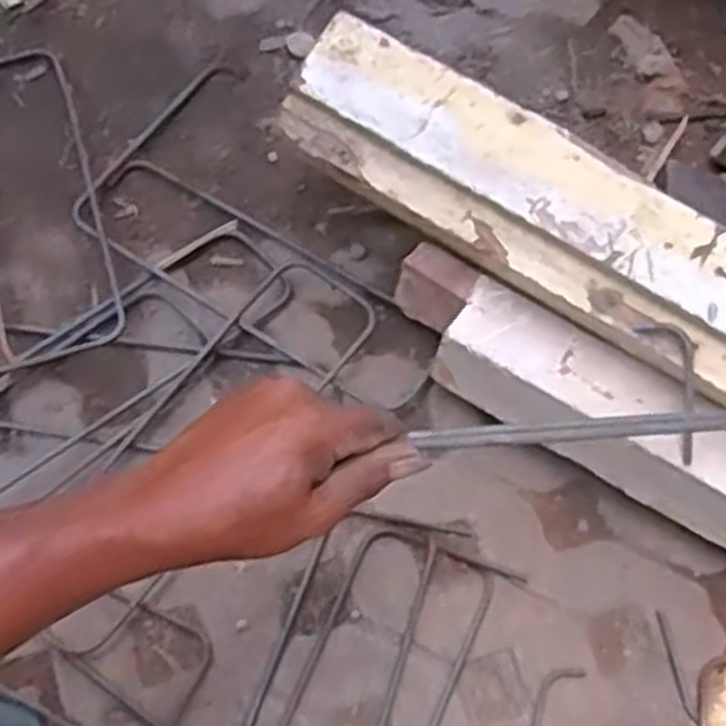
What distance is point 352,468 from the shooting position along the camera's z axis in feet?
1.54

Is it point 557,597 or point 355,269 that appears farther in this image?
point 355,269

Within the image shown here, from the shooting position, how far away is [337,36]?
0.74 meters

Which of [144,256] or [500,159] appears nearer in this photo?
[500,159]

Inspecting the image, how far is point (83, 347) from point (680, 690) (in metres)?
0.54

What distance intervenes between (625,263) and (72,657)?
49.7cm

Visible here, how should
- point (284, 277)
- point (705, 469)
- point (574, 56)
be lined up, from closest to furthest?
point (705, 469) < point (284, 277) < point (574, 56)

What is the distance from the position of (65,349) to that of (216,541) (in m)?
0.40

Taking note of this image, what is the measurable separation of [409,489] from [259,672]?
0.579ft

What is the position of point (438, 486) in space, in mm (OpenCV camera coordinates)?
(61, 99, 736)

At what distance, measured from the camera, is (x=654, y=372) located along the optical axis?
0.68 metres

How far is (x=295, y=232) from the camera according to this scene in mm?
851

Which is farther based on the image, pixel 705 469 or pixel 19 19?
pixel 19 19

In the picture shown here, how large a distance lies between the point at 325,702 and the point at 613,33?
0.69 metres

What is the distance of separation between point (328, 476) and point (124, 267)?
42.9 centimetres

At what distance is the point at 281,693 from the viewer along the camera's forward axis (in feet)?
2.27

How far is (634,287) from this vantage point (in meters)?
0.67

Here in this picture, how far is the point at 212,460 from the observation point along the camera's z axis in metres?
0.45

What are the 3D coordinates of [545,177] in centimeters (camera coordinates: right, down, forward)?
(13.7, -13.8, 68.7)

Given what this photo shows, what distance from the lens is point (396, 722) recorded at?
676 millimetres

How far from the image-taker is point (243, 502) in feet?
1.44

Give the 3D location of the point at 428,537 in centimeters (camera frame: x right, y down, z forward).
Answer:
(5.2, 13.7, 72.3)

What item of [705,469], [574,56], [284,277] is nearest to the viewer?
[705,469]
